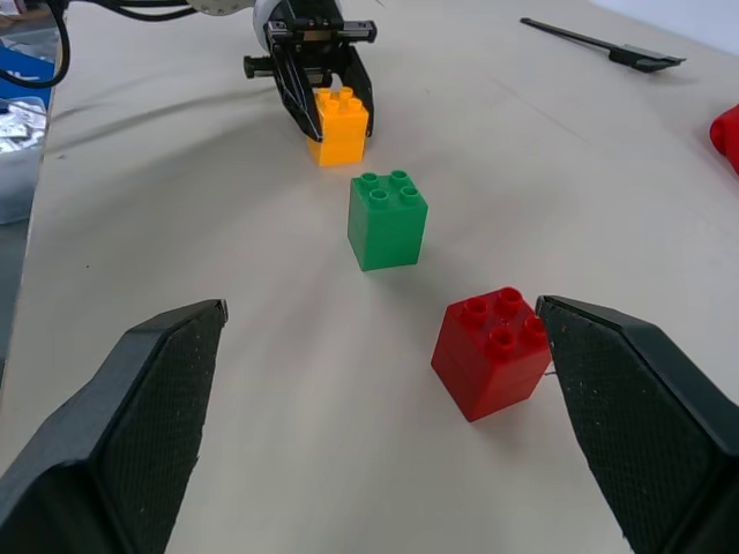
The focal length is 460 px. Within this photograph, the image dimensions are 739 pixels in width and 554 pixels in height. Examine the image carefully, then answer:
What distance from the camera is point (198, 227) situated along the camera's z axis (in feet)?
0.838

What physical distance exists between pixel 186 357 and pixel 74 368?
14.5 cm

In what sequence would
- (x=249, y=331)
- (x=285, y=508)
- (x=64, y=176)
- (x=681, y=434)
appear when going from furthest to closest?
(x=64, y=176)
(x=249, y=331)
(x=285, y=508)
(x=681, y=434)

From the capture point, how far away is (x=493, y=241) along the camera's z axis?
0.265m

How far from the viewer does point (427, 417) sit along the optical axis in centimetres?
18.2

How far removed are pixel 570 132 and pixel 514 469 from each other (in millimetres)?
308

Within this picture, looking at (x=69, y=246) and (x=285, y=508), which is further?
(x=69, y=246)

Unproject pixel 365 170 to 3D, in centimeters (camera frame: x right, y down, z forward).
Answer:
(0.2, -7.1, 31.1)

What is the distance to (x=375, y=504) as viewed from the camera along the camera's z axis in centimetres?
15.7

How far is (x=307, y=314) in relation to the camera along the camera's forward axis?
21.7 centimetres

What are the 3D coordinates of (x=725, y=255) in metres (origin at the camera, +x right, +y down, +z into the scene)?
(0.215, -0.011, 0.267)

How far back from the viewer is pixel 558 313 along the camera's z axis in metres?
0.096

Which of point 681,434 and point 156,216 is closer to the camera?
point 681,434

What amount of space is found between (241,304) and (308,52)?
194mm

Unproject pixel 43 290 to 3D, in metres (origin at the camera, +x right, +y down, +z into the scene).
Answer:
(-0.154, 0.008, 0.218)

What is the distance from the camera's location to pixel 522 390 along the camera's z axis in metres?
0.179

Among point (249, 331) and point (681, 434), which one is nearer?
point (681, 434)

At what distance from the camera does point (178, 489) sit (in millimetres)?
73

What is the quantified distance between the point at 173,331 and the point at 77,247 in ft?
0.662

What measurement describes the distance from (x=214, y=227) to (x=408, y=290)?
0.375 ft

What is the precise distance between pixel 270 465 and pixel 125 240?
0.152m

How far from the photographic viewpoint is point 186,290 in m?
0.222

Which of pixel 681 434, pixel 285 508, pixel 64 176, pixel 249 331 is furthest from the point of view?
pixel 64 176
